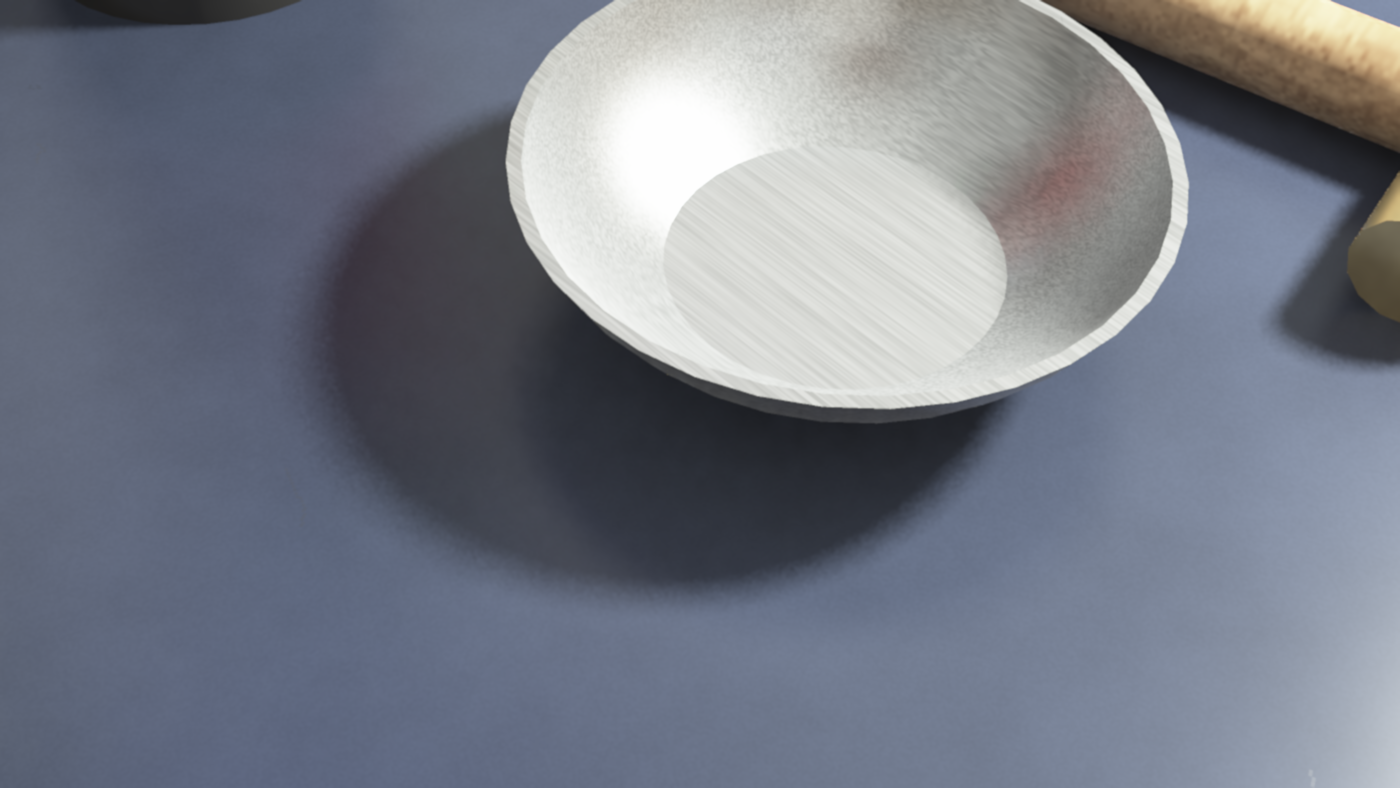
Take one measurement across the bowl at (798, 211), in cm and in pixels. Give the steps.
Real size ≈ 12.9 cm
Edges: (515, 211), (1186, 211)
Apparent size = 1186 - 515 = 671 px
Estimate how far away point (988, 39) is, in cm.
40.7
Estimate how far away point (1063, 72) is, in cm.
39.8
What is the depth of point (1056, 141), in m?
0.40
